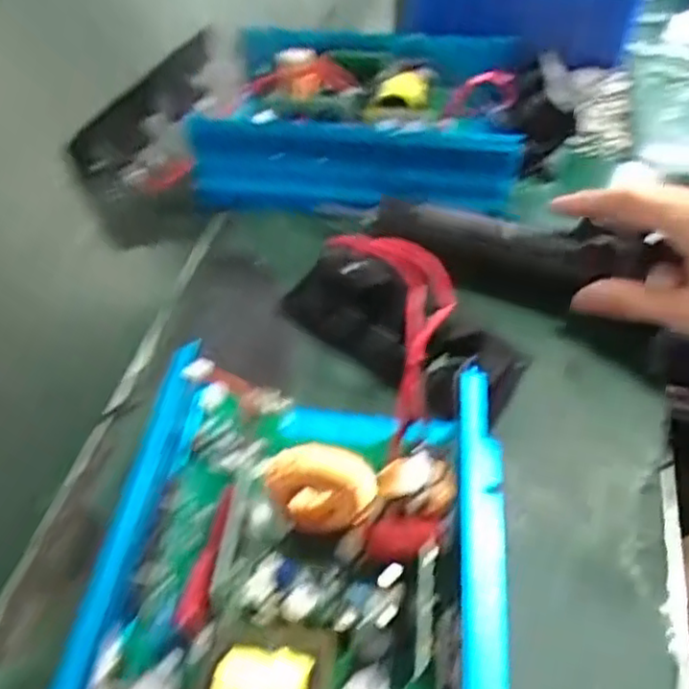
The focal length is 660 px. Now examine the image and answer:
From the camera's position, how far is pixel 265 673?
221 mm

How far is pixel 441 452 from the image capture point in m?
0.31

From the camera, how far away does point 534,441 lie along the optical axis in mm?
331

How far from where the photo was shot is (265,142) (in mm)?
428

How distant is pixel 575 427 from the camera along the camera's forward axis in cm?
33.6

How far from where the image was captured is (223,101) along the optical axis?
46.8 centimetres

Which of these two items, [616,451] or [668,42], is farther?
[668,42]

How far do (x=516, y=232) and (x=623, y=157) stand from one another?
165 mm

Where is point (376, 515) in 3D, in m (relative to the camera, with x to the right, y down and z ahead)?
(0.013, 0.068, 0.261)

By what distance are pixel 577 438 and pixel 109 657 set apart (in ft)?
0.76

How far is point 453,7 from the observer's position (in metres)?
0.59

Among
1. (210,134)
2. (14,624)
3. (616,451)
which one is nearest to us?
(14,624)

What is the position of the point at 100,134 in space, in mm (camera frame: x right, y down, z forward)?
(-175, -150, 472)

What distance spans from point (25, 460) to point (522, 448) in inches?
17.16

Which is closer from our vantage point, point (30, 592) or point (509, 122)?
point (30, 592)

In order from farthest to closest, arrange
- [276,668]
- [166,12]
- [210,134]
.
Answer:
[166,12] → [210,134] → [276,668]

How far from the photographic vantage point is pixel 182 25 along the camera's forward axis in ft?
3.60

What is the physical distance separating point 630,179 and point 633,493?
272mm

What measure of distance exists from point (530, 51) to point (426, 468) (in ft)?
1.14

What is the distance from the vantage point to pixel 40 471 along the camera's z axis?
0.57m

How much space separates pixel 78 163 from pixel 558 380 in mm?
355

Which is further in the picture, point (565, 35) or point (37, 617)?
point (565, 35)

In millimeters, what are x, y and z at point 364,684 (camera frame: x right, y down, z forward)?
(7, 115, 222)
